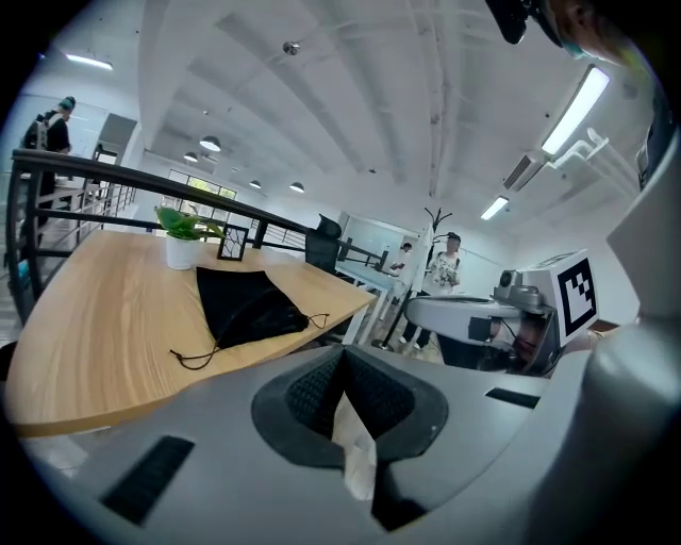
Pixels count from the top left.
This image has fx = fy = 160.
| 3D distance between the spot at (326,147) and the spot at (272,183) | 308 cm. |
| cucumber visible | Nope. |
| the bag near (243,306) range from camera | 34 cm. |
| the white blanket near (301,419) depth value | White blanket not visible. |
